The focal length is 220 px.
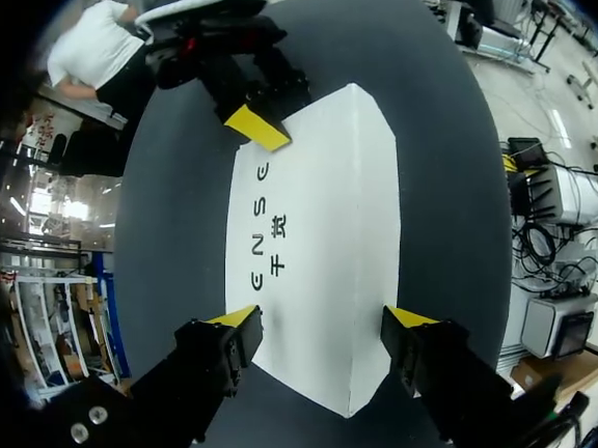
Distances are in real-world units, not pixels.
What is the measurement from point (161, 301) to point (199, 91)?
0.379 metres

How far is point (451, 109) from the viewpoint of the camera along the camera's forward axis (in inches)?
6.97

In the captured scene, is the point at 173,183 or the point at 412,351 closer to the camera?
the point at 412,351

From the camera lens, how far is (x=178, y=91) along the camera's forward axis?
0.370 m

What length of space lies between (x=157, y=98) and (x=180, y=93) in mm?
134

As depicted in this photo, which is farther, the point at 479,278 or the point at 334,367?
the point at 479,278

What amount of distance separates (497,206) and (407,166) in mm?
106

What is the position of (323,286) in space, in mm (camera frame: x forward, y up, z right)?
(108, -32, 12)

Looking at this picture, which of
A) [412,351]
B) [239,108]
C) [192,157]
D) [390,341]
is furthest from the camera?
[192,157]

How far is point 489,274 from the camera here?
14.5 centimetres

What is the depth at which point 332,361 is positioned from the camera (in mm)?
100

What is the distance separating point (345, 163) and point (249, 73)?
30.0cm

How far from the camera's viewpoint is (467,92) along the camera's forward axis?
17.0cm

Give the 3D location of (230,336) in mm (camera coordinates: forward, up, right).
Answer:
(74, -43, -27)

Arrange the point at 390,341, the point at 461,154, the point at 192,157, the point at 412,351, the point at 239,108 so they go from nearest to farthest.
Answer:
the point at 412,351
the point at 390,341
the point at 239,108
the point at 461,154
the point at 192,157

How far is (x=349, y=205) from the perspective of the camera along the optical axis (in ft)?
0.353

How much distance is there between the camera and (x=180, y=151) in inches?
12.48

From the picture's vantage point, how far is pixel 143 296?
0.317 meters

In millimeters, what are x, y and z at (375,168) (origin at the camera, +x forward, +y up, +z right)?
(121, 33, 45)

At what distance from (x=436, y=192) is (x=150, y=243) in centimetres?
42.1

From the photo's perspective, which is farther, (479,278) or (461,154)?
(461,154)

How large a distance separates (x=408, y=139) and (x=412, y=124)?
0.020 metres

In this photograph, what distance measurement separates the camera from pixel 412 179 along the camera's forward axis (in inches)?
7.33
